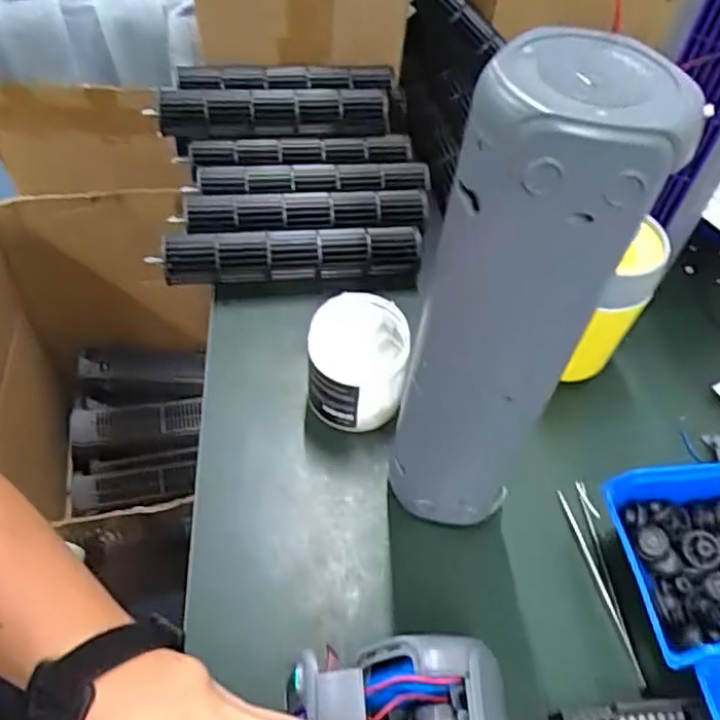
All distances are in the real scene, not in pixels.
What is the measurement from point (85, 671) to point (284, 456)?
228 mm

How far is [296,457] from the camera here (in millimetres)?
499

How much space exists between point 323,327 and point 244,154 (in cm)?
28.2

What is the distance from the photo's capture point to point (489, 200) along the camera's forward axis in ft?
0.864

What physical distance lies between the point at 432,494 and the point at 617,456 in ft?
0.584

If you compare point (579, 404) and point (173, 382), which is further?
point (173, 382)

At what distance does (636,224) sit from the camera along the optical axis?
252mm

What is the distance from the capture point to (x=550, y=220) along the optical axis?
254mm

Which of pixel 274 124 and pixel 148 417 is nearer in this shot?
pixel 274 124

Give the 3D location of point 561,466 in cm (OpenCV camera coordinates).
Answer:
(15.6, 8.3, 50.6)

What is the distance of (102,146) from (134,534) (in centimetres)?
87.3

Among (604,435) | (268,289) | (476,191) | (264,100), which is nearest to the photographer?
(476,191)

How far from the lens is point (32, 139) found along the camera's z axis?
51.40 inches

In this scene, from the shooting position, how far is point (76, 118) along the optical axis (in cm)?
123.9

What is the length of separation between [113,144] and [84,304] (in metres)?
0.318

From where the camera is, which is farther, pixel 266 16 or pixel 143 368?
pixel 143 368

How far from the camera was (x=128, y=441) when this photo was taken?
3.901 ft

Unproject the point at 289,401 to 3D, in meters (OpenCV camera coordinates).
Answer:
(-0.058, 0.034, 0.532)

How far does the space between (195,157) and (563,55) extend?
495 mm

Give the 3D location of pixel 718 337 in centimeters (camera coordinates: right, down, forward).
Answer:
(32.9, -2.0, 59.6)

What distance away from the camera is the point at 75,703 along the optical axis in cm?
28.0

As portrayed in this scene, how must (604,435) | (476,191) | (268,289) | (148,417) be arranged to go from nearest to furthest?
(476,191), (604,435), (268,289), (148,417)

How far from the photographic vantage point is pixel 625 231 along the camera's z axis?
10.08 inches
